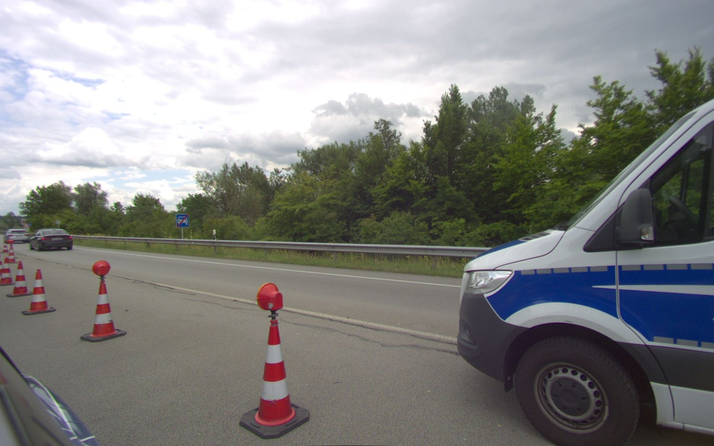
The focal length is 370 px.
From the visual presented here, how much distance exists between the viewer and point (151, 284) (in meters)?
9.76

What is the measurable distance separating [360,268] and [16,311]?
840 centimetres

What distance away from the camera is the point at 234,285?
9461mm

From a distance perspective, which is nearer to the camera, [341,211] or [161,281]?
[161,281]

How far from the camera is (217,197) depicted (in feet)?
167

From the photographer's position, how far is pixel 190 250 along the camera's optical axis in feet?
64.5

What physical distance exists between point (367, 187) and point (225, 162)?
3728cm

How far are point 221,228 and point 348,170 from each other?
9480mm

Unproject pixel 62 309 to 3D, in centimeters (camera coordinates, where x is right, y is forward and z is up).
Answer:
(-534, 686, -157)

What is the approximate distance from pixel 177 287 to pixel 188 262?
693cm

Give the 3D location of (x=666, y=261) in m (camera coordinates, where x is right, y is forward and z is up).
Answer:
(1.76, 2.06, -0.22)

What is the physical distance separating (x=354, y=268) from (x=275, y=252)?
7.27 m

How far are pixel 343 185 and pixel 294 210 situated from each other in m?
3.72

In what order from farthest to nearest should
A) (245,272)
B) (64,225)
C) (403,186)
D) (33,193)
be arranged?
(33,193), (64,225), (403,186), (245,272)

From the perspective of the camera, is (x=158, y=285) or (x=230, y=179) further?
(x=230, y=179)

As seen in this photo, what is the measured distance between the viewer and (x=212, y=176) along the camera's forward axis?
49233 millimetres

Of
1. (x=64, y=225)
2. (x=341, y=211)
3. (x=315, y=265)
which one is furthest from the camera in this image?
(x=64, y=225)

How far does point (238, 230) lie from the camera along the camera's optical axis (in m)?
25.7

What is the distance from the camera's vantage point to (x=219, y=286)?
9.33 meters

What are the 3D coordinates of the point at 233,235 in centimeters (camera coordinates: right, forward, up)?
(-802, 2521, -89)

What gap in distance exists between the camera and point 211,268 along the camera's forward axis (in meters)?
13.3

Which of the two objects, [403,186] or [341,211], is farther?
[341,211]

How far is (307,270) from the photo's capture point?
1227 cm
